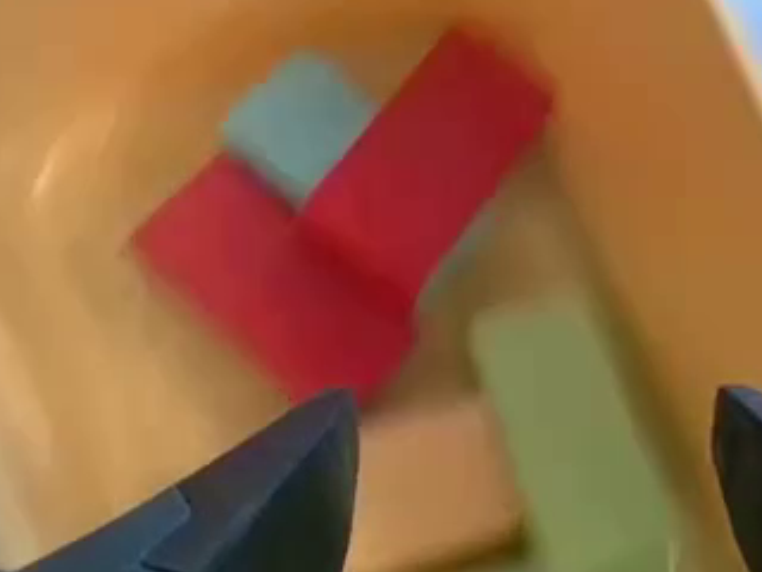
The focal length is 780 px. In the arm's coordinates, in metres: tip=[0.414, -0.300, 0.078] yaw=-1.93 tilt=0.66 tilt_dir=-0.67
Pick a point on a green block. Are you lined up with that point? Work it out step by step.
Green block: pixel (586, 473)
Going straight down, the gripper lands at: (457, 446)
Error right in the picture ≈ 0.028 m
Error up in the picture ≈ -0.006 m
Picture right, in the arm's axes = (cos(yaw), sin(yaw)) = (cos(-1.93), sin(-1.93)) = (-0.352, -0.936)
Picture up, in the arm's axes = (-sin(yaw), cos(yaw)) = (0.936, -0.352)
Move = error right · picture right + error up · picture up = 0.028 · (-0.352, -0.936) + (-0.006) · (0.936, -0.352) = (-0.015, -0.024) m
Goal = tip + move = (0.414, -0.300) + (-0.015, -0.024) = (0.399, -0.324) m
Length of the move = √((-0.015)² + (-0.024)²) = 0.028 m
Lined up (within 0.02 m)? 0.028 ≥ 0.02, so no
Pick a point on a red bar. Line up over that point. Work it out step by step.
Red bar: pixel (263, 282)
Going straight down, the gripper lands at: (457, 446)
Error right in the picture ≈ -0.043 m
Error up in the picture ≈ 0.034 m
Picture right, in the arm's axes = (cos(yaw), sin(yaw)) = (cos(-1.93), sin(-1.93)) = (-0.352, -0.936)
Picture up, in the arm's axes = (-sin(yaw), cos(yaw)) = (0.936, -0.352)
Move = error right · picture right + error up · picture up = -0.043 · (-0.352, -0.936) + 0.034 · (0.936, -0.352) = (0.047, 0.028) m
Goal = tip + move = (0.414, -0.300) + (0.047, 0.028) = (0.461, -0.272) m
Length of the move = √(0.047² + 0.028²) = 0.055 m
Lined up to begin with (within 0.02 m)? 0.055 ≥ 0.02, so no
